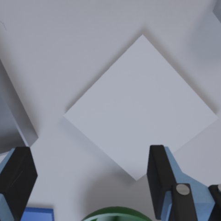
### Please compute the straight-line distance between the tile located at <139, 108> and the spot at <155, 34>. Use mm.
About 61mm

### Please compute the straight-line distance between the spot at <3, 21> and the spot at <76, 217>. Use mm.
About 208mm

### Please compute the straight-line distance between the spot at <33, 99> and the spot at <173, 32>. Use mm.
About 132mm

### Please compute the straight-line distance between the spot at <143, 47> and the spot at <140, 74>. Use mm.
About 21mm

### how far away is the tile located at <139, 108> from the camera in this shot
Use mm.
About 171mm

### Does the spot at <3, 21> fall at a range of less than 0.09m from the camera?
No

